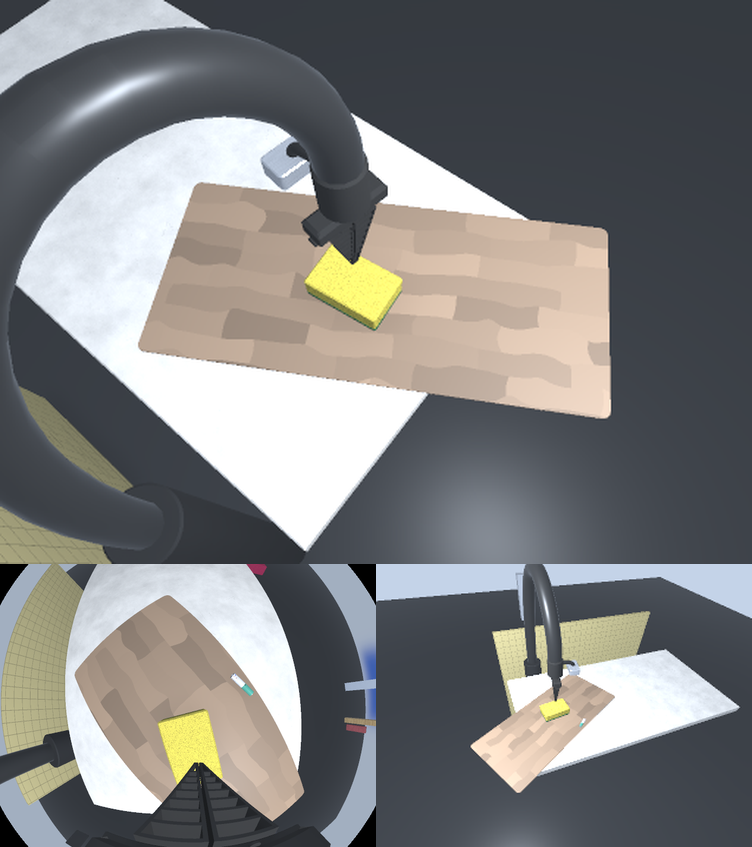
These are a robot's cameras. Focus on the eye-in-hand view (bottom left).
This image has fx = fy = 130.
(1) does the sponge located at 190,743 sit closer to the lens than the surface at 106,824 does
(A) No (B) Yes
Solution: (B) Yes
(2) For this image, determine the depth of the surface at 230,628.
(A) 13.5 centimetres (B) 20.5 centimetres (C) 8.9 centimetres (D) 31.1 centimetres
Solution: (B) 20.5 centimetres
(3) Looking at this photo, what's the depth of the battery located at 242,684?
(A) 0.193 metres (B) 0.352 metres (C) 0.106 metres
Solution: (A) 0.193 metres
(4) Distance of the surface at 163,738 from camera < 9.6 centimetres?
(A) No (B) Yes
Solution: (A) No
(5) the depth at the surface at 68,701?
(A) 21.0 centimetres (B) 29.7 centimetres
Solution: (A) 21.0 centimetres
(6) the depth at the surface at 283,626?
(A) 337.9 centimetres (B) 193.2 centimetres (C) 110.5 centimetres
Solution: (C) 110.5 centimetres
